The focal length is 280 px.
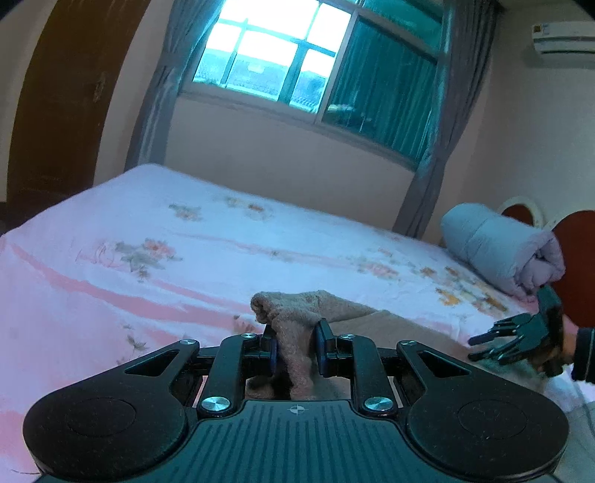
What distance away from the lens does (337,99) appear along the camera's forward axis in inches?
62.05

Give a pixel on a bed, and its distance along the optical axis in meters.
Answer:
(112, 230), 0.433 meters

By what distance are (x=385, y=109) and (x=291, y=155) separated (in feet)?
2.574

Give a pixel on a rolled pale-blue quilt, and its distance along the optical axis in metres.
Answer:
[502, 249], 0.927 metres

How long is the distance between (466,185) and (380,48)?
47.33 inches

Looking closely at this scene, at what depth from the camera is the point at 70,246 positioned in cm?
33.7

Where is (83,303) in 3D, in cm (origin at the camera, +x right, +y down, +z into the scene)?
(-25.3, 5.2, 25.3)

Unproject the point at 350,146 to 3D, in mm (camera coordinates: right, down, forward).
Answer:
(315, -681, 1568)

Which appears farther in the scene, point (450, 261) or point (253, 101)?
point (253, 101)

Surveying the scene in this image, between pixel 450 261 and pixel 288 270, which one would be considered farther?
pixel 450 261

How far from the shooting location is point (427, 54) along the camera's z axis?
1.444 m

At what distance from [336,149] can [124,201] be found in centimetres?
128.1

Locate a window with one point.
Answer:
(298, 60)

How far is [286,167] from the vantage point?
5.020 feet

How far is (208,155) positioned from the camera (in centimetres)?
140.9

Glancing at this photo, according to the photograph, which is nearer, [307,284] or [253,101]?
[307,284]

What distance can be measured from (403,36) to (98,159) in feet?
6.971

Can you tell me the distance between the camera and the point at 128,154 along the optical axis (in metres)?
1.236

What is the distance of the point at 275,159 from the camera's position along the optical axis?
1.502 m

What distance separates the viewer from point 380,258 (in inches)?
29.14
